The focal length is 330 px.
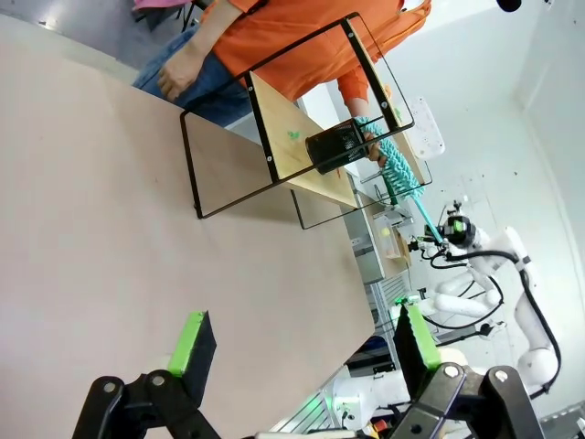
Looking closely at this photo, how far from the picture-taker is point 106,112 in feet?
1.352

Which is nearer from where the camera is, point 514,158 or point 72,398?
point 72,398

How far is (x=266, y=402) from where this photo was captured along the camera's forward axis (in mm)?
507

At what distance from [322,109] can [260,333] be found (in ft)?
4.562

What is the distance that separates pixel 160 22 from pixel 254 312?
2.227 meters

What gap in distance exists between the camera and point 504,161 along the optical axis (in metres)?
2.999

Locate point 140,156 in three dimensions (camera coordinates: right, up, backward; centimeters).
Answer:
(-22.7, 10.1, -45.3)

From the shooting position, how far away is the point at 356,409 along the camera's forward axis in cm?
92.9

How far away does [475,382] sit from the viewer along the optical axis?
0.279 feet

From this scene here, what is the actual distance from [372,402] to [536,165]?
3.211 meters

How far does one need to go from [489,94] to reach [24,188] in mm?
3694

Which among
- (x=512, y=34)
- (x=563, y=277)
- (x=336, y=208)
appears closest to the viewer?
(x=336, y=208)

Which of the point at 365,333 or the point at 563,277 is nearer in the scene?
the point at 365,333

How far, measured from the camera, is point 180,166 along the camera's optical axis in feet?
1.734

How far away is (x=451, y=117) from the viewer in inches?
127.70

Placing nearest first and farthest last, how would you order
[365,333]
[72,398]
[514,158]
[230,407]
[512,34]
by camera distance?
1. [72,398]
2. [230,407]
3. [365,333]
4. [512,34]
5. [514,158]

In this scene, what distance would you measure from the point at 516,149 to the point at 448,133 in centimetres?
80.8

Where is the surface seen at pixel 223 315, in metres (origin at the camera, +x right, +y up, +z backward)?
(-0.109, -0.143, -0.504)

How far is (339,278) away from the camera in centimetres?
99.5

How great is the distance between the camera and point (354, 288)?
1083mm

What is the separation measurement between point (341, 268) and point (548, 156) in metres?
3.091

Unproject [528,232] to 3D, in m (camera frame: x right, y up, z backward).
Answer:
(2.457, -0.087, -2.833)

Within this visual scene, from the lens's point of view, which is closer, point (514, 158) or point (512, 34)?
point (512, 34)
